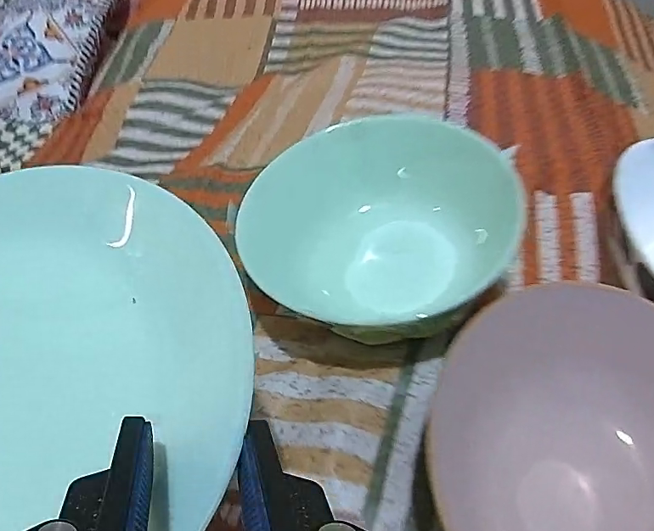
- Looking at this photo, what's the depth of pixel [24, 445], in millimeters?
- 124 mm
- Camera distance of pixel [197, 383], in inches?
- 4.9 in
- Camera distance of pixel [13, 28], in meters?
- 0.568 m
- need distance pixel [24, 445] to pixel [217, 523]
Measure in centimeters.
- 10.8 cm
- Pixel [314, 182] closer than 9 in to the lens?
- no
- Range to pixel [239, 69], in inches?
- 20.6 in
